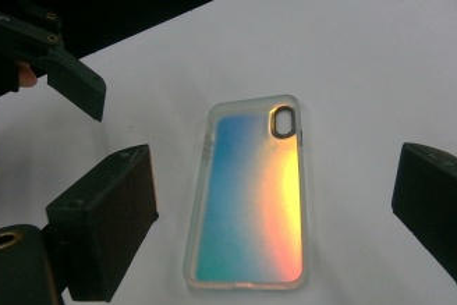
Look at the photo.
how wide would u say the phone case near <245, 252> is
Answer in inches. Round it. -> 3
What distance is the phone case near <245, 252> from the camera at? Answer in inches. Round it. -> 7
